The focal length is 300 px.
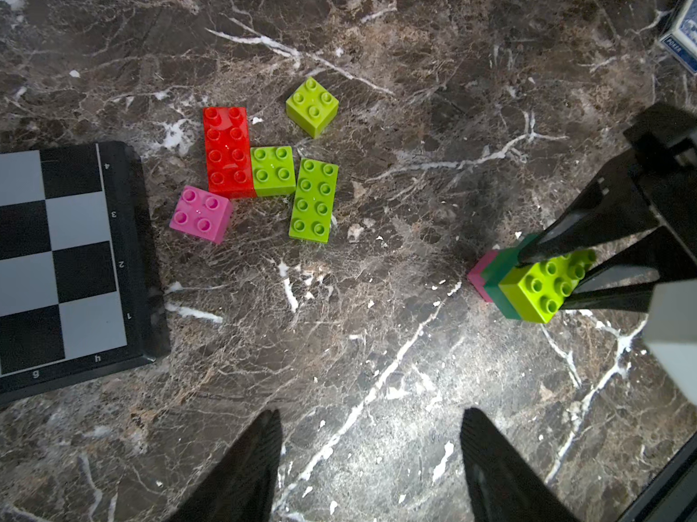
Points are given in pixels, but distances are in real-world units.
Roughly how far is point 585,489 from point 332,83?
41.8cm

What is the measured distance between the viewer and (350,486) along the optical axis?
0.24 metres

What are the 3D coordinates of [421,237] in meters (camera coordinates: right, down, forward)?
(0.067, -0.021, 0.270)

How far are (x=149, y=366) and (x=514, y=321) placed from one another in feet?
0.99

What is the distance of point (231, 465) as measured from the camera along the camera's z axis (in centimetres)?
7.4

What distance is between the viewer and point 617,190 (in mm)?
143

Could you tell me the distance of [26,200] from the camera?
0.20 metres

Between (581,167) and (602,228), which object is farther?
(581,167)

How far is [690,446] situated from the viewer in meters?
0.29

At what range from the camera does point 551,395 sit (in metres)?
0.27

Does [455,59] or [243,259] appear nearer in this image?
[243,259]

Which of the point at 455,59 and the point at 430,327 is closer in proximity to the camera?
the point at 430,327

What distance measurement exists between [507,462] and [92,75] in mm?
343

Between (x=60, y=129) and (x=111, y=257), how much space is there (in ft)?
0.37

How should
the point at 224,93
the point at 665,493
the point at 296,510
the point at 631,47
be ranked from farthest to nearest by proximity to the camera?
the point at 631,47 > the point at 665,493 > the point at 224,93 > the point at 296,510

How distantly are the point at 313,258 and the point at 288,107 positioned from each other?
11.9 centimetres

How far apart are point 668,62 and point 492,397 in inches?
17.77

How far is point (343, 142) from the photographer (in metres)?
0.27

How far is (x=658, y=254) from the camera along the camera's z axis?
16.7 cm

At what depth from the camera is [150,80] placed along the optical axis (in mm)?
249

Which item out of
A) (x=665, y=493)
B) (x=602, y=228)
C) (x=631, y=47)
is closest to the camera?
(x=602, y=228)

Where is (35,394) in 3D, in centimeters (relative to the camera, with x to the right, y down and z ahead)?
(-18.8, 7.5, 19.5)

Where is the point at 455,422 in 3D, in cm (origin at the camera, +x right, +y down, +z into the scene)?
(9.2, 12.9, 25.6)
